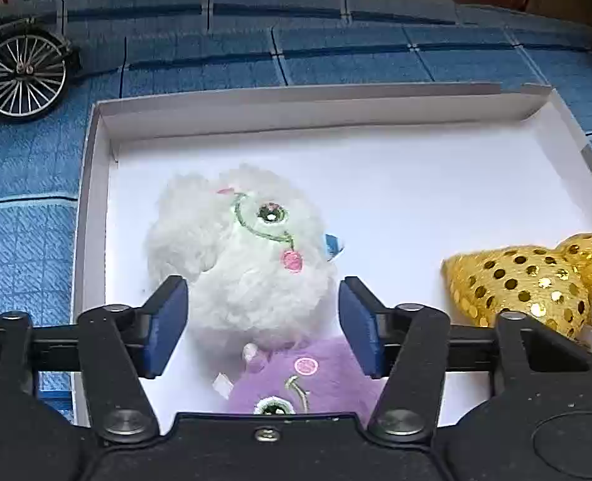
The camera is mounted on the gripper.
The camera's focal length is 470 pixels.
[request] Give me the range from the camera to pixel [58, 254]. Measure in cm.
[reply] I'd say 21.5cm.
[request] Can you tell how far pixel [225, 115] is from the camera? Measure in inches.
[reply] Roughly 9.9in from the viewpoint.
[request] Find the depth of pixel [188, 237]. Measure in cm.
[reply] That's 19.4cm.
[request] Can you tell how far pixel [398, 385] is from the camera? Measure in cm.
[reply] 7.6cm from the camera.
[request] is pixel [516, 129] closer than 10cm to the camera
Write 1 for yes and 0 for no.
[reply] 0
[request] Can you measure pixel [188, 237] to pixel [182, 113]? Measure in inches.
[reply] Somewhere around 3.3in.
